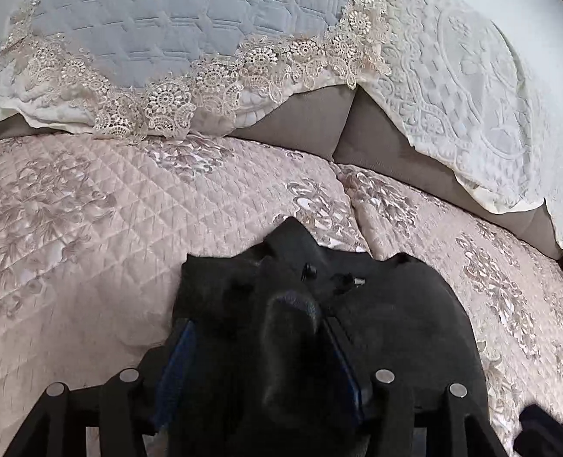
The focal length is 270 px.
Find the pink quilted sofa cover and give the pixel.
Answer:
(64, 269)

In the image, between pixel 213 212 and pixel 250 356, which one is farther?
pixel 213 212

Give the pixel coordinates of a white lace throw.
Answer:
(453, 87)

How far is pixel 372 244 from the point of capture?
12.76 inches

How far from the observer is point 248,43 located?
0.314 meters

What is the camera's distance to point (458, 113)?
401 mm

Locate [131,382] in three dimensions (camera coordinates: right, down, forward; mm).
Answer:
(-45, 46, 61)

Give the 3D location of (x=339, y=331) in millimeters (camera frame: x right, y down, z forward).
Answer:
(24, 40, 99)

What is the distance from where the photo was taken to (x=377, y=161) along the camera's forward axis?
0.476 metres

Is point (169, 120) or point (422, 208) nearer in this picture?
point (169, 120)

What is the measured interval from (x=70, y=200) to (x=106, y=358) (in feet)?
0.585

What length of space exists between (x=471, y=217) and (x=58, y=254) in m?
0.709

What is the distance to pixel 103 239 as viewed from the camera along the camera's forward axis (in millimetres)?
186

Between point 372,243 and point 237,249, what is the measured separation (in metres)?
0.181

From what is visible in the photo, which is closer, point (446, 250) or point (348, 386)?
point (348, 386)

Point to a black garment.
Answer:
[388,316]

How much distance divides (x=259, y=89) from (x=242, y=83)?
2.6 cm

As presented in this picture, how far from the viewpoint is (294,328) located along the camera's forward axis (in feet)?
0.351

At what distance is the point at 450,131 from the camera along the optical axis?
0.413 meters

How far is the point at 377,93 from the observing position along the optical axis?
40.7 centimetres
